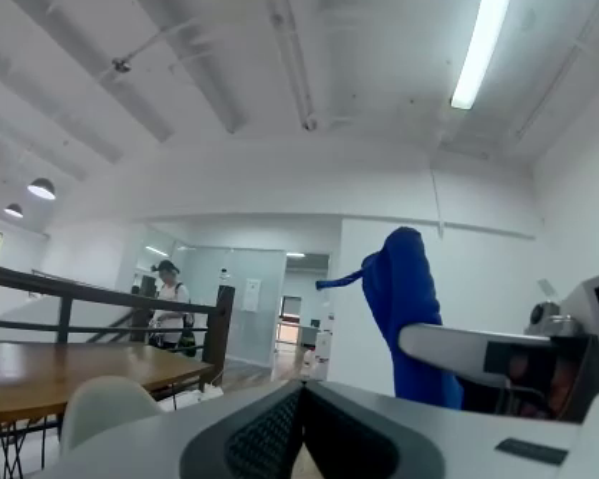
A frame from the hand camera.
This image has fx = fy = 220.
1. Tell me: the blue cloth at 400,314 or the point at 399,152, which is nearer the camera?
That would be the blue cloth at 400,314.
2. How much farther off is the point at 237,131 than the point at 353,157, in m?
Just about 0.54m.
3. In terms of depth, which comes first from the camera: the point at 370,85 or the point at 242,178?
The point at 370,85.
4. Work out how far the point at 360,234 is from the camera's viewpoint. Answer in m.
The camera is 2.20m from the point at 360,234.
